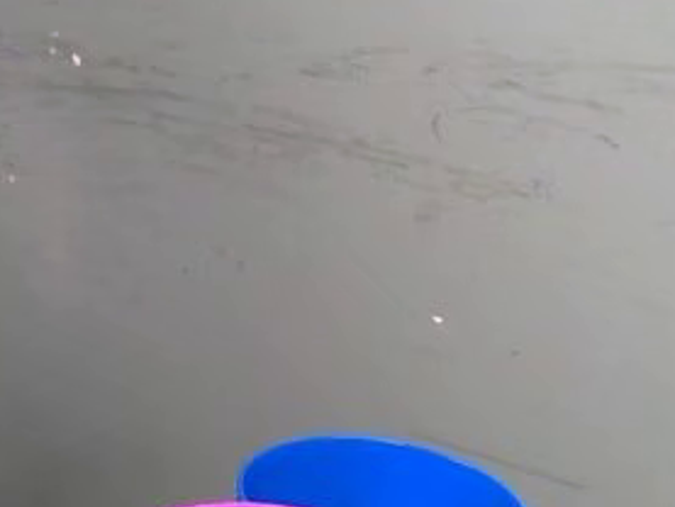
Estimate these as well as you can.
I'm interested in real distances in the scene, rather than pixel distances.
Measured point to point, point (93, 142) and point (595, 208) are 38.8 cm apart.
Measured point to point, point (269, 64) and point (654, 459) are 34.7 cm apart.
Measured point to point, point (25, 113) and point (376, 135) are 32.6 cm apart.
From the lens, point (654, 459) is about 60.6 cm away.
From the viewpoint of this photo, point (595, 208) is 58.0 cm away.
Of point (25, 113) and point (269, 64), the one sitting further away is point (25, 113).
